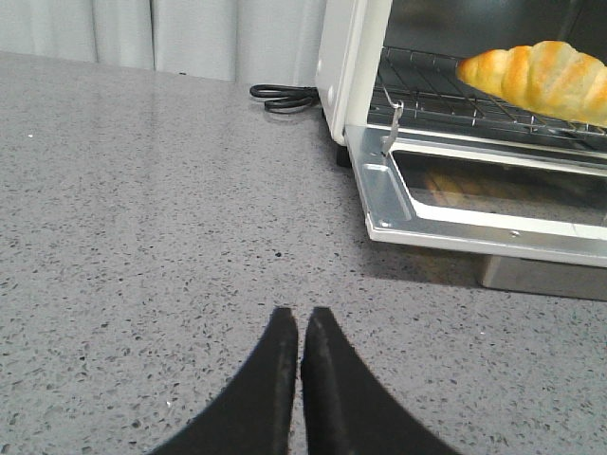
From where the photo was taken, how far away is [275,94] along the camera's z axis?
0.564 metres

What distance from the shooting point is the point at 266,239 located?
0.948 ft

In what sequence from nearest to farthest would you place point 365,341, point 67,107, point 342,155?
point 365,341 < point 342,155 < point 67,107

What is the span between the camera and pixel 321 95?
1.581ft

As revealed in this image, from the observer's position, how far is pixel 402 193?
0.287 metres

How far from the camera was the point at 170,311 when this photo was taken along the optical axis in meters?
0.221

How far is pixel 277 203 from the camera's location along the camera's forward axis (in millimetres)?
333

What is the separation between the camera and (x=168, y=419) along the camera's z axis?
17.3 centimetres

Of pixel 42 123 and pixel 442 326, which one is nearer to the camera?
pixel 442 326

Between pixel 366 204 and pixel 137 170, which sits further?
pixel 137 170

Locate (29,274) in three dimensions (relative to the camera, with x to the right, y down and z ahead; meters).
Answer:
(-0.134, 0.032, 0.231)

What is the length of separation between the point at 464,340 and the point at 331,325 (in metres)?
0.155

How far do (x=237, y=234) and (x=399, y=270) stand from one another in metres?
0.101

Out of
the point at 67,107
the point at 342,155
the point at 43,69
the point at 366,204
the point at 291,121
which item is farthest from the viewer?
the point at 43,69

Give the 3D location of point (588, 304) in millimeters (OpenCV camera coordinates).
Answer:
(165, 56, 273)

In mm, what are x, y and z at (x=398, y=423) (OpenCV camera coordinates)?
(14, 31, 68)

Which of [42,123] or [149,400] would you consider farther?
[42,123]

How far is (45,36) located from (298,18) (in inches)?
12.54

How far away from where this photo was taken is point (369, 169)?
1.023 ft

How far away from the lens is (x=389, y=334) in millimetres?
228

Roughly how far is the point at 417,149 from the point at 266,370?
0.992ft

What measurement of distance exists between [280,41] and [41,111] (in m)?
0.315

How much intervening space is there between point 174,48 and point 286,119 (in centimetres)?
21.0
